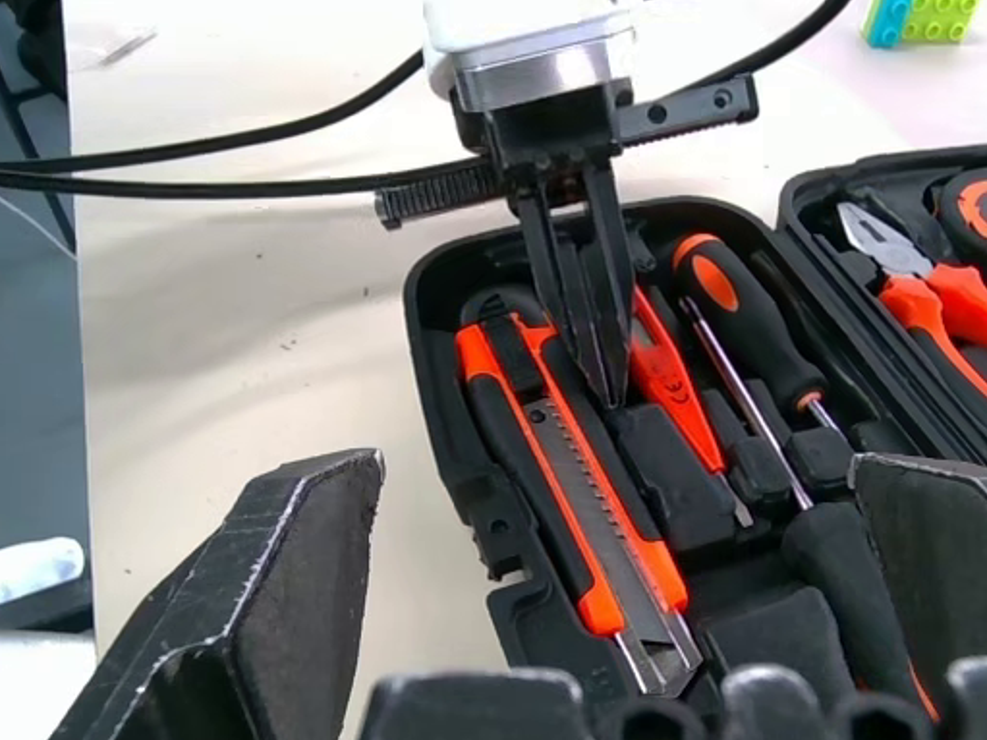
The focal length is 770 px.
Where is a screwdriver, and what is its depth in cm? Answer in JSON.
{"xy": [713, 273], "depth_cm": 27.9}
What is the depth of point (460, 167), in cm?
23.9
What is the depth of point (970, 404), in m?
0.241
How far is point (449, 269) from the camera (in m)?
0.272
